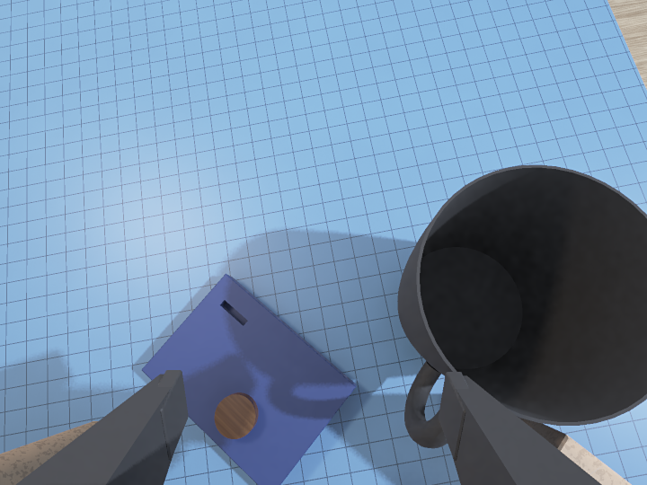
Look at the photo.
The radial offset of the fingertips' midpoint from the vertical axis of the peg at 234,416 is 5.7 centimeters.
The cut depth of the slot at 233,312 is 0.8 centimeters.
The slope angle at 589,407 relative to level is 89 degrees.
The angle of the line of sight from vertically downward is 14 degrees.
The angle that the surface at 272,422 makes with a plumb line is 90 degrees.
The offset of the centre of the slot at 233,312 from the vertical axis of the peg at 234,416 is 5.7 centimeters.
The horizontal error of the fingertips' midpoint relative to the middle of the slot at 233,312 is 6.5 centimeters.
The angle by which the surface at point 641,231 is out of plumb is 0 degrees.
